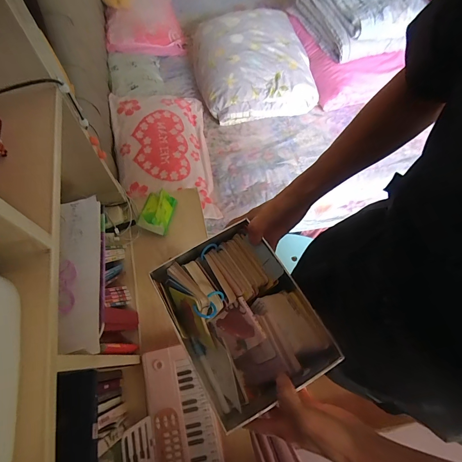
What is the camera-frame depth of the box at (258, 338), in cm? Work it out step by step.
Opposite edges: (186, 250), (273, 406)
True size parallel to the image plane ≈ 27.5 cm
Apparent size = √((273 − 186)² + (406 − 250)²) = 179 px
Focal length ≈ 290 px
Distance from the camera = focal length × true size ÷ apparent size = 290 × 27.5 ÷ 179 = 44.6 cm
